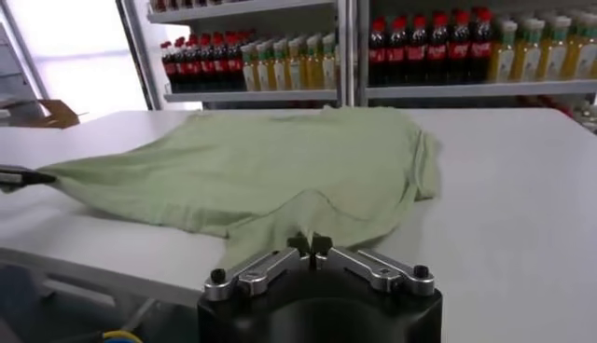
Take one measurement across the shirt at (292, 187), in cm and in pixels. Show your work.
True span ≈ 53.7 cm
Edges: (69, 195), (440, 183)
Apparent span = √((440 - 69)² + (195 - 183)²) = 371 px
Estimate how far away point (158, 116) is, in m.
0.878
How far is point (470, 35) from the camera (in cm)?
107.2
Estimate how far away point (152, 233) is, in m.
0.379
